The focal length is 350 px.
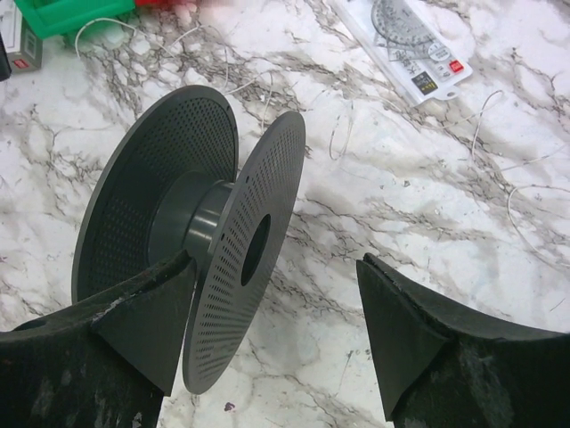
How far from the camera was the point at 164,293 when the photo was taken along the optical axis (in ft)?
0.380

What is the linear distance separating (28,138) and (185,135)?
30.6 centimetres

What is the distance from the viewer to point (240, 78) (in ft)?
1.336

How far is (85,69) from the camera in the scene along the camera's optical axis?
1.401 ft

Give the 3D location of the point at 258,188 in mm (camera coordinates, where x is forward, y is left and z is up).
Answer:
(193, 16, 15)

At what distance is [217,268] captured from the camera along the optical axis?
0.171 metres

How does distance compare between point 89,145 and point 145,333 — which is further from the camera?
point 89,145

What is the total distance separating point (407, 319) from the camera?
0.288ft

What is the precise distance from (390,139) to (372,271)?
0.284m

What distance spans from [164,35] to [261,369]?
1.329ft

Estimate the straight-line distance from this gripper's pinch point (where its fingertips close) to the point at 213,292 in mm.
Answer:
45

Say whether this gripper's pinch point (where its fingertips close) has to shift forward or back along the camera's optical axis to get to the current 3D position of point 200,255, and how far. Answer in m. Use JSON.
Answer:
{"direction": "forward", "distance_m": 0.072}

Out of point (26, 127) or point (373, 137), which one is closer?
point (373, 137)

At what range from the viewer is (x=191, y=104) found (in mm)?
223

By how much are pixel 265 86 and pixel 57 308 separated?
0.327 m

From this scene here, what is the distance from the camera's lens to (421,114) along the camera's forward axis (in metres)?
0.380

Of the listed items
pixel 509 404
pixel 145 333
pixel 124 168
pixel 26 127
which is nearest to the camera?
pixel 509 404

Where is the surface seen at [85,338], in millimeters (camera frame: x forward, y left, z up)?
(72, 43, -26)

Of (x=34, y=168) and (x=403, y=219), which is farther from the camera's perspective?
(x=34, y=168)

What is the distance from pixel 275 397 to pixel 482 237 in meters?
0.251

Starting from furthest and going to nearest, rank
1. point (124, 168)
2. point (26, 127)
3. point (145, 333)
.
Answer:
point (26, 127)
point (124, 168)
point (145, 333)

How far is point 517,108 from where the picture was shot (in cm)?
37.4

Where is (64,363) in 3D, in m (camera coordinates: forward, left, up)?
(0.065, 0.042, -0.028)

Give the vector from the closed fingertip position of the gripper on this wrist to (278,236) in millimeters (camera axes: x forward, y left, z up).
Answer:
(135, 2, 3)

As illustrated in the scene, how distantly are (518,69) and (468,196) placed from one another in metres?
0.165

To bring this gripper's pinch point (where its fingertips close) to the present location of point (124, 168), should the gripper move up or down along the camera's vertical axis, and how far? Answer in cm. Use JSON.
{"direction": "up", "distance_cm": 4.5}

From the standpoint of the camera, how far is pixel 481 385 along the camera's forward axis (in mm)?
57
